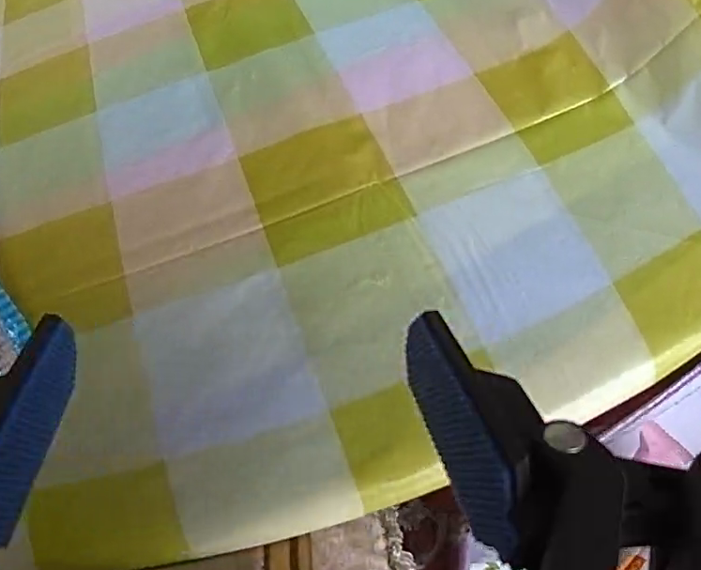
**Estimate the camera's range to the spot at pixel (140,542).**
172 millimeters

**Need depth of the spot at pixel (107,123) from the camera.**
246 millimeters

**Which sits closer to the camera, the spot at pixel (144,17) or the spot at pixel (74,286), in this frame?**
The spot at pixel (74,286)

